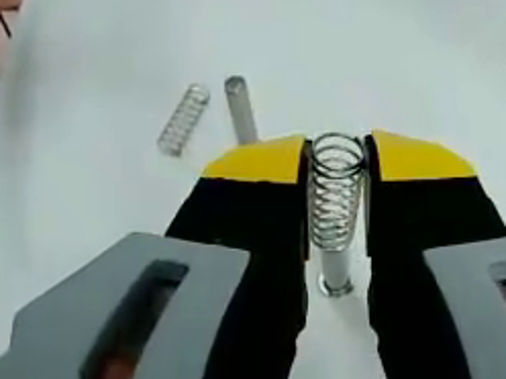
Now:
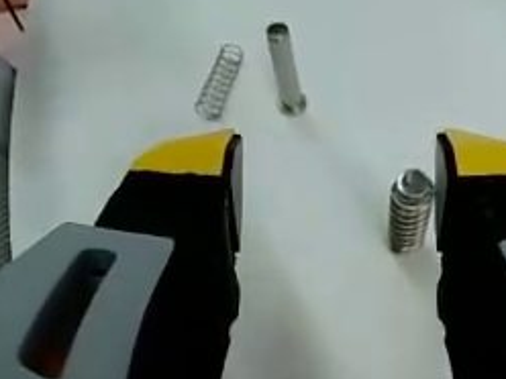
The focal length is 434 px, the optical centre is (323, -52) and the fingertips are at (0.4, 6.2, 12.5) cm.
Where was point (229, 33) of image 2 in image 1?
[198, 73]
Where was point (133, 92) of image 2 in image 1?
[104, 118]
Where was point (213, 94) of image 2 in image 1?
[175, 131]
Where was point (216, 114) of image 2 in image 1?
[176, 150]
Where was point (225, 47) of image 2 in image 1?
[192, 87]
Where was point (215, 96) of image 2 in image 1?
[177, 133]
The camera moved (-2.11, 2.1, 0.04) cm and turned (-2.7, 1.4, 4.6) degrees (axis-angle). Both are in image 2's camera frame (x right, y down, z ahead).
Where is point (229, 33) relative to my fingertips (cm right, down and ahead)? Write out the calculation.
In image 1: (198, 73)
Lens distortion: too large to triangulate
Estimated depth ≈ 30.4 cm
Right of the camera ≈ -6.8 cm
Down from the camera ≈ 6.2 cm
From the fingertips = (right, down, depth) − fingertips = (-6.8, 6.2, 30.4) − (0.4, 6.2, 12.5) = (-7.2, 0.0, 17.9) cm
Between the fingers? no
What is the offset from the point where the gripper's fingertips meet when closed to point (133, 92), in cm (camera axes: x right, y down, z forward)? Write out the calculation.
In image 1: (104, 118)
Lens distortion: too large to triangulate
Estimated depth ≈ 25.3 cm
Right of the camera ≈ -12.4 cm
Down from the camera ≈ 9.5 cm
From the fingertips = (right, down, depth) − fingertips = (-12.4, 9.5, 25.3) − (0.4, 6.2, 12.5) = (-12.8, 3.3, 12.8) cm
Between the fingers? no
